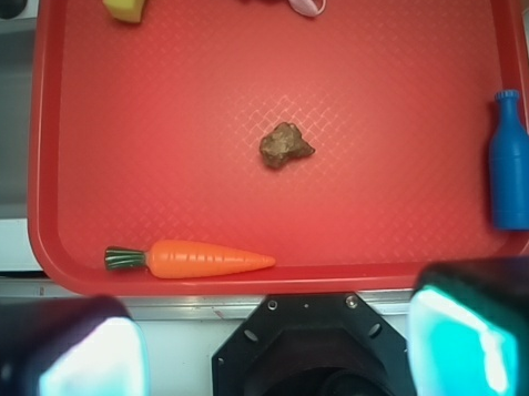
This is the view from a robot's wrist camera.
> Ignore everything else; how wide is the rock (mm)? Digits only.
37
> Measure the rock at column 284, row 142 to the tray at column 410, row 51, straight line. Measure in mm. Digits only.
141
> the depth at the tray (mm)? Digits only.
318
